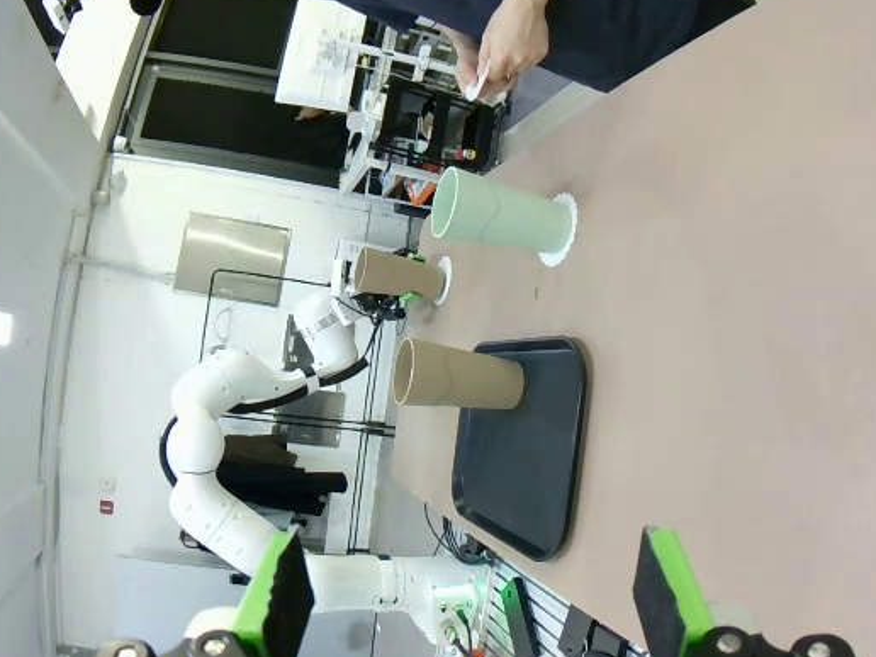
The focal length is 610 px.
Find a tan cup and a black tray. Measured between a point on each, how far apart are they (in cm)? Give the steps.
Tan cup: at (433, 376), depth ≈ 74.2 cm
Black tray: at (516, 457), depth ≈ 78.9 cm
Offset across the image ≈ 15.2 cm
Depth offset = 78.9 - 74.2 = 4.7 cm
Total distance = sqrt(offset across the image^2 + depth offset^2) = sqrt(15.2^2 + 4.7^2) = 15.9 cm
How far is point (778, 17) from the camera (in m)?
0.41
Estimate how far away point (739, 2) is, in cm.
75.9
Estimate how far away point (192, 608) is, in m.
3.96
